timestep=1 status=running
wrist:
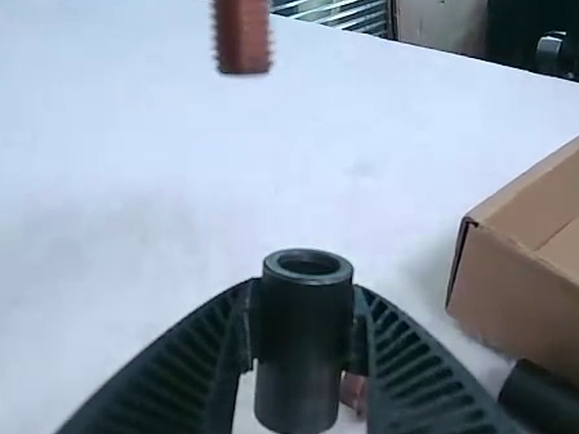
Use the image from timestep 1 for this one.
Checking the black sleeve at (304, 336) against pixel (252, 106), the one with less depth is the black sleeve at (304, 336).
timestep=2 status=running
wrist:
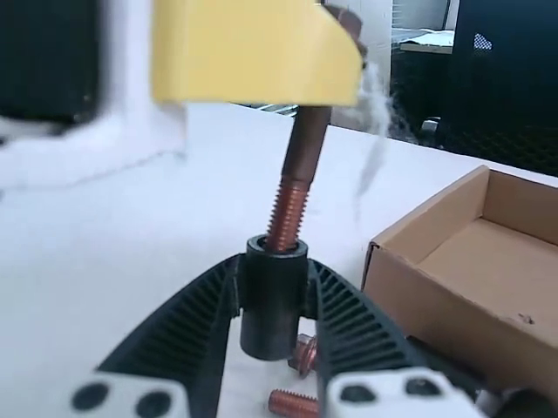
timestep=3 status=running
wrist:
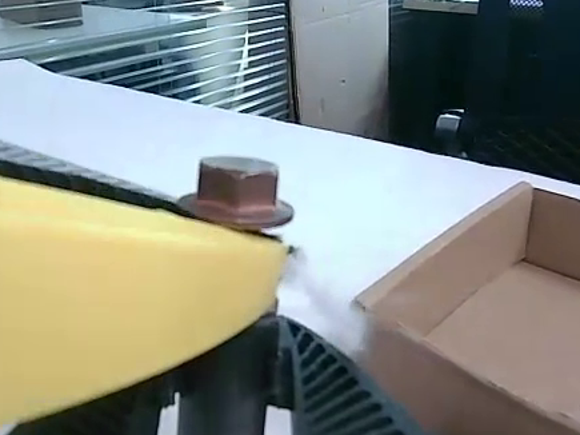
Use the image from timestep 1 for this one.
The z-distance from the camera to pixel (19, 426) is 7.6 inches.
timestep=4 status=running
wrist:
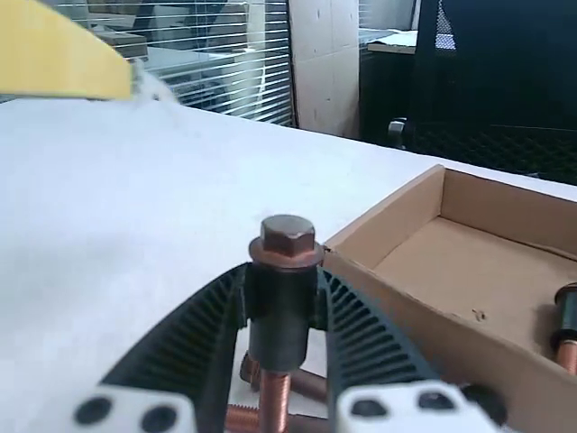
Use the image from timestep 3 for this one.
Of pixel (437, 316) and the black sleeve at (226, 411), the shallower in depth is the black sleeve at (226, 411).
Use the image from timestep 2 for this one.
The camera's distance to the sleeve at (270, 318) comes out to 4.8 inches.
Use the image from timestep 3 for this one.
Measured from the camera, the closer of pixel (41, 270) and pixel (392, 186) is pixel (41, 270).
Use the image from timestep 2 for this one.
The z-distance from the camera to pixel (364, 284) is 8.6 inches.
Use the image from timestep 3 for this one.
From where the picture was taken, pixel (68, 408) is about 3.8 inches away.
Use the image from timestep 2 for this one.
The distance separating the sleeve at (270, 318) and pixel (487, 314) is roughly 4.0 inches.
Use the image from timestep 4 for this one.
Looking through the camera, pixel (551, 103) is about 24.8 inches away.
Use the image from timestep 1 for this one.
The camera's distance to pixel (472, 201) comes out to 11.5 inches.
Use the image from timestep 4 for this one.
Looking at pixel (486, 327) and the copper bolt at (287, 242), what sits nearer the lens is the copper bolt at (287, 242).
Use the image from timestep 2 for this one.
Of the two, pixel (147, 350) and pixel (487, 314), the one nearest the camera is pixel (147, 350).
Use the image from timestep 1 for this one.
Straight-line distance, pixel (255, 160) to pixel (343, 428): 7.3 inches.
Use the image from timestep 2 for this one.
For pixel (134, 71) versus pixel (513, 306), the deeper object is pixel (513, 306).
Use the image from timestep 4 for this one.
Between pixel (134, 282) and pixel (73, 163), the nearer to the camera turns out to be pixel (134, 282).
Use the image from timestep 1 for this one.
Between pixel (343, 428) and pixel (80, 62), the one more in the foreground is pixel (343, 428).
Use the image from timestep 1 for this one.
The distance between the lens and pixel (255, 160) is 13.3 inches.
